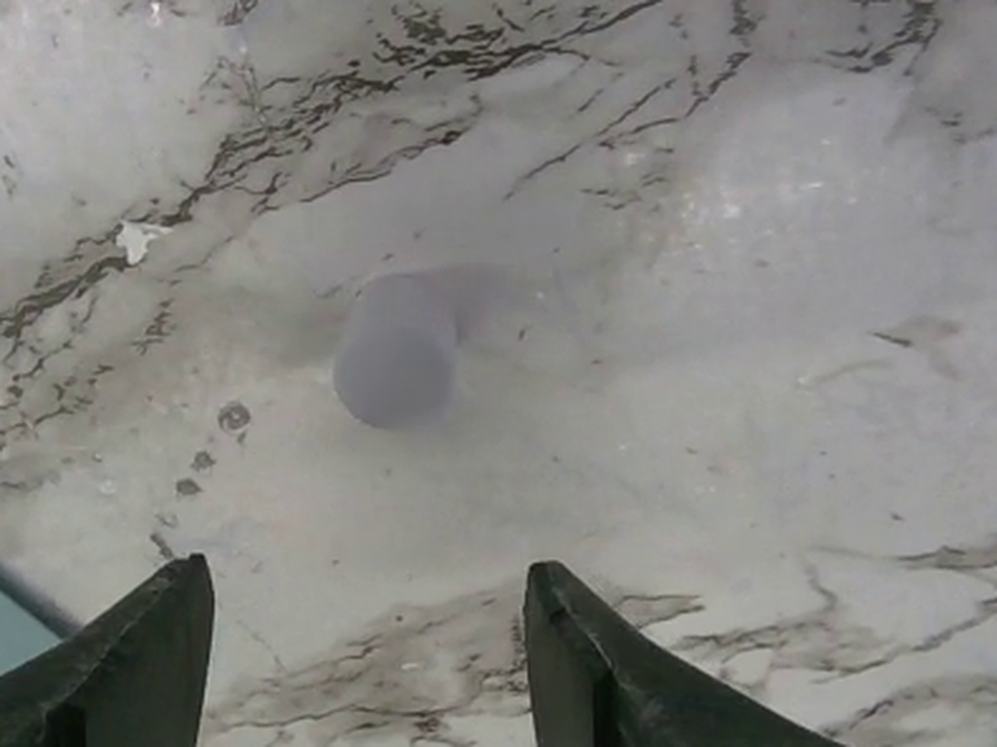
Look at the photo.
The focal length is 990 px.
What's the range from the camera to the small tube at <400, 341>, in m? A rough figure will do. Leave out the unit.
0.17
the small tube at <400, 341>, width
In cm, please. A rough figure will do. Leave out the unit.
2
